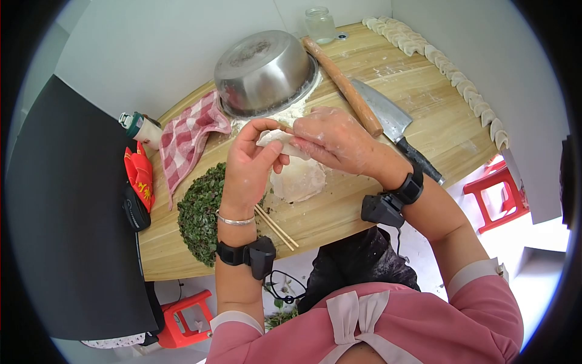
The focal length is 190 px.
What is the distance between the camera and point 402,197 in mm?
220

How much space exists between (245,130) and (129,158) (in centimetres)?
44.1

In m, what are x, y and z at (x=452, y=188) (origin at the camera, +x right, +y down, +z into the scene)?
(0.976, 0.038, 0.807)

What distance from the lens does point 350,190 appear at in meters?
0.322

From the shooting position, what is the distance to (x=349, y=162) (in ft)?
0.689

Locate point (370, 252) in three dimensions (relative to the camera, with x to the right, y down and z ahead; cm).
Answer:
(19.4, 17.0, 39.9)

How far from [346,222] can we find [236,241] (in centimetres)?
18.4

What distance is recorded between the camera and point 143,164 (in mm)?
419

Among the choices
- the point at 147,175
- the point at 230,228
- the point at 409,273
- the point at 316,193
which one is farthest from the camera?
the point at 147,175

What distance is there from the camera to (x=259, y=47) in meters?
0.365

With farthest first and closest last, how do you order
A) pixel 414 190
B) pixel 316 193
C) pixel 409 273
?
pixel 409 273, pixel 316 193, pixel 414 190

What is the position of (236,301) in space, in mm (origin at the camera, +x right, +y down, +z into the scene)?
(-95, 210, 269)

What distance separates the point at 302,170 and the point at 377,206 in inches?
6.48

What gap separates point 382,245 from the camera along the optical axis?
40.6 cm

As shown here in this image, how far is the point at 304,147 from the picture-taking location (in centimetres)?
21.4

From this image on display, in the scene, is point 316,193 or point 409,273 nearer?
point 316,193

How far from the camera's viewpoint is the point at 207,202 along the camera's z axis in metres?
0.345

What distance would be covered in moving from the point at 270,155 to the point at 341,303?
0.857 feet

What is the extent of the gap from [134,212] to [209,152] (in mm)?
319

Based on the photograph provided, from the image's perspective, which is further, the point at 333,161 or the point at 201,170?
the point at 201,170

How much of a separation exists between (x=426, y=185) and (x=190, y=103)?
68.8 cm

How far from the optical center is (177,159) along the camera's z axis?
46.3cm
